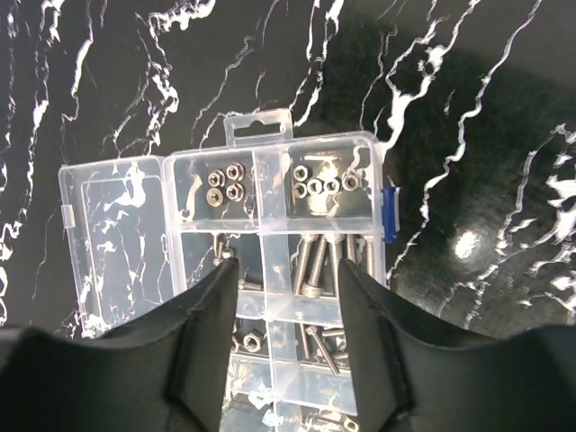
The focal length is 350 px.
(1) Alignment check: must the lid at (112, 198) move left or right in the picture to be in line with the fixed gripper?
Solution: right
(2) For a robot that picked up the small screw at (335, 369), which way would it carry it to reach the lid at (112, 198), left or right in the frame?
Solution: left
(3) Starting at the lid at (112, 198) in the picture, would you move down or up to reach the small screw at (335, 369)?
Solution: down
